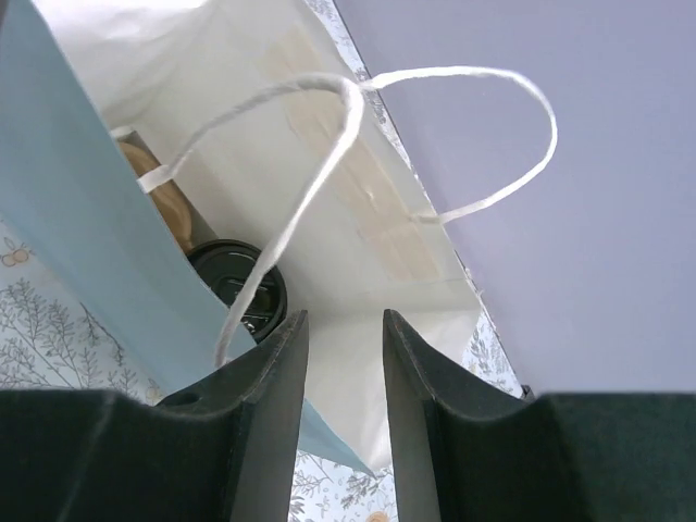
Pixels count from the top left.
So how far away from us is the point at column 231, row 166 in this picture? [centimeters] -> about 30 cm
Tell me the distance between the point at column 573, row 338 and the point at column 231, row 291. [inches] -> about 22 in
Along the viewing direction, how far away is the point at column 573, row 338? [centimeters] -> about 65 cm
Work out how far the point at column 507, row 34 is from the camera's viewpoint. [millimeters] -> about 489 mm
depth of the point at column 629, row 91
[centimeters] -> about 45 cm
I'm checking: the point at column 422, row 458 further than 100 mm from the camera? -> no
